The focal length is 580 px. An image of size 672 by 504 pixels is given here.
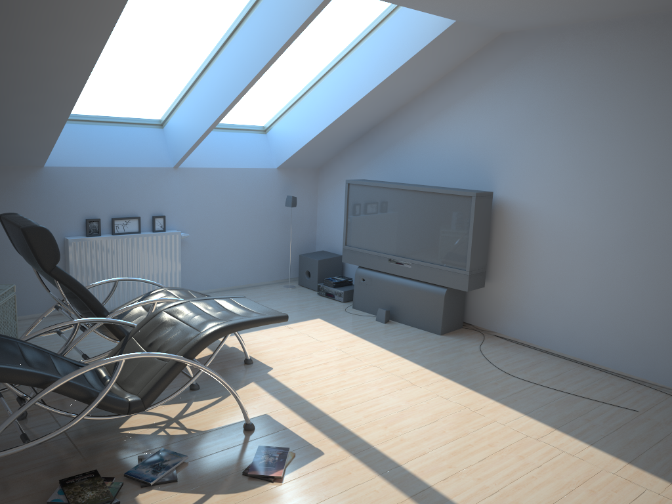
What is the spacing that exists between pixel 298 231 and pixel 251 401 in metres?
3.86

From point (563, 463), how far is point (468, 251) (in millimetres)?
2395

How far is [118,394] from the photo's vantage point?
3405 mm

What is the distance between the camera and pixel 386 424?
3.90m

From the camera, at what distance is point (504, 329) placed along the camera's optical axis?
578 centimetres

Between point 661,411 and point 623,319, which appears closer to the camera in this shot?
point 661,411

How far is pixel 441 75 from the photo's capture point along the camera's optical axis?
239 inches

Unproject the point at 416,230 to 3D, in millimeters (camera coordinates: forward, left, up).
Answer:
(5962, -824, 225)

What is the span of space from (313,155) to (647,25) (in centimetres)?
391

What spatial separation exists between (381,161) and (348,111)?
858mm

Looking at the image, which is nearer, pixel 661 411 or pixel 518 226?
pixel 661 411

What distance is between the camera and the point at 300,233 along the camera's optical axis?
780 cm

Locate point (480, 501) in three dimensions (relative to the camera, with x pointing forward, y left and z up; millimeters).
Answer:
(3090, -768, -1326)

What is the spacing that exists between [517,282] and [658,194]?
59.2 inches

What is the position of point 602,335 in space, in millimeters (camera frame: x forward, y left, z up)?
(5029, -2305, -717)

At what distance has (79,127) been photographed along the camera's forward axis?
6001mm

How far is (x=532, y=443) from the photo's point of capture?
3.73 m

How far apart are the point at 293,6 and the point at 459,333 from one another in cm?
344

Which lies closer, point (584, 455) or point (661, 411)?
point (584, 455)

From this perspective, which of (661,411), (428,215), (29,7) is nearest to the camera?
(29,7)

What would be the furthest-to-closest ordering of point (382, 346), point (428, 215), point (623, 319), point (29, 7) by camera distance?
point (428, 215) > point (382, 346) > point (623, 319) > point (29, 7)

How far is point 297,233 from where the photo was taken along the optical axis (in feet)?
25.5

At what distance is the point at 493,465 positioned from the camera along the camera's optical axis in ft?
11.3
